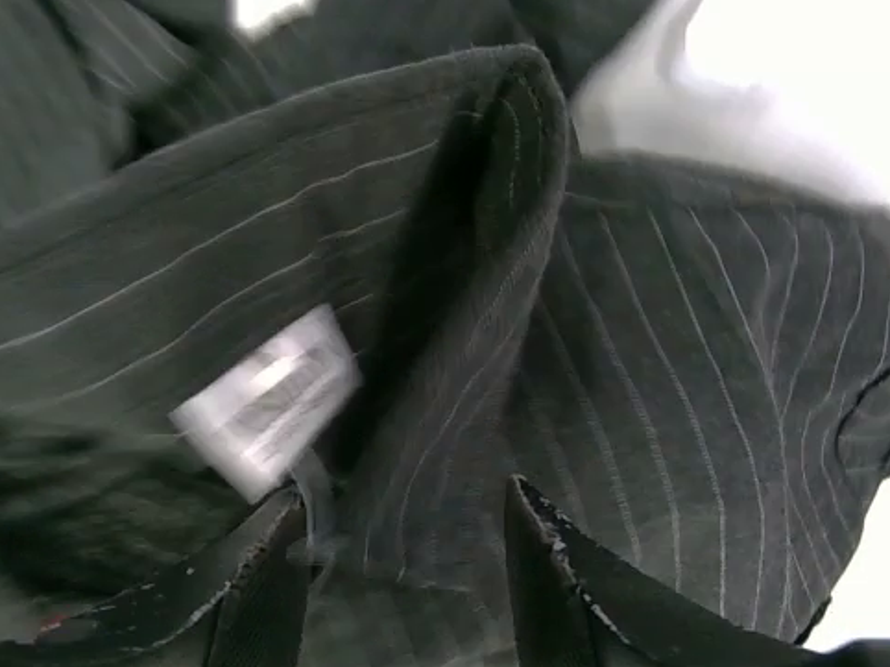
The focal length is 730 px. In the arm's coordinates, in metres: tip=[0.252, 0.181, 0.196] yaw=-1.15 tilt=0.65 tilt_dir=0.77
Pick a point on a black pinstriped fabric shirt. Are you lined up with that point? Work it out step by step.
Black pinstriped fabric shirt: at (706, 355)
Where the gripper would land, going straight down: (513, 330)
Error right in the image: about 0.064 m
Error up in the image: about 0.018 m (measured in the arm's xy plane; from this camera angle, the point appears below the landing spot)
Image right, in the arm's axes = (cos(yaw), sin(yaw)) = (cos(-1.15), sin(-1.15)) = (0.408, -0.913)
Image up, in the arm's axes = (-sin(yaw), cos(yaw)) = (0.913, 0.408)
Move = error right * image right + error up * image up = 0.064 * (0.408, -0.913) + 0.018 * (0.913, 0.408) = (0.043, -0.051) m
Target = tip + move = (0.252, 0.181) + (0.043, -0.051) = (0.295, 0.130) m
Distance to move = sqrt(0.043^2 + (-0.051)^2) = 0.067 m
Lined up (within 0.02 m)? 0.067 >= 0.02, so no
